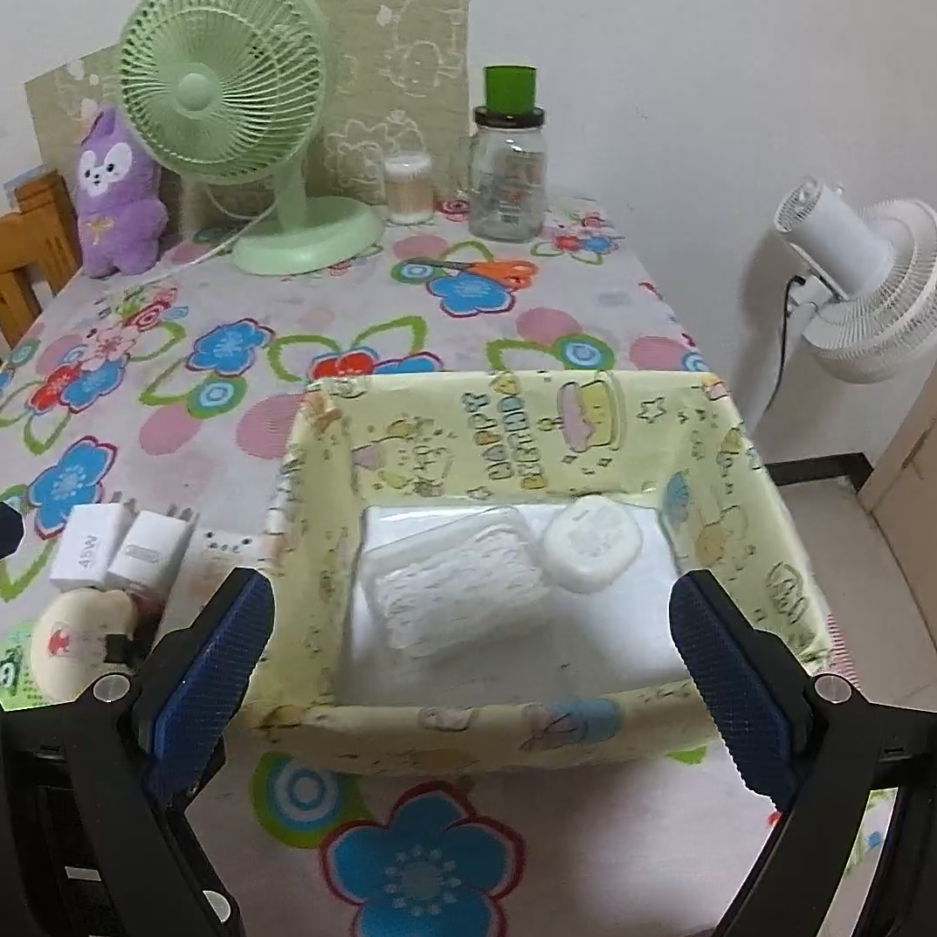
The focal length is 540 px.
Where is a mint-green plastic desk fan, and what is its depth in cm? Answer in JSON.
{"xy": [239, 120], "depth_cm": 36.4}
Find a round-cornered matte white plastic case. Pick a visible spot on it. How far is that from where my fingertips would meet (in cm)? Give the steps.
Where the fingertips would meet: at (475, 577), depth ~ 12.9 cm
Round-cornered matte white plastic case: at (593, 543), depth ~ 25.7 cm
Ahead = object depth - fingertip depth = 25.7 - 12.9 = 12.8 cm
Right of the fingertips ~ 5.9 cm
Down from the fingertips ~ 2.0 cm
Distance = sqrt(ahead**2 + right**2 + down**2) = sqrt(12.8**2 + 5.9**2 + 2.0**2) = 14.2 cm
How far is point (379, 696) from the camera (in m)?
0.223
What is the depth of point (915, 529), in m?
0.960
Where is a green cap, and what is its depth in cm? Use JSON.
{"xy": [511, 92], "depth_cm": 44.3}
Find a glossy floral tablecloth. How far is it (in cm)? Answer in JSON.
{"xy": [265, 373], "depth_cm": 40.1}
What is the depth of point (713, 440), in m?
0.236
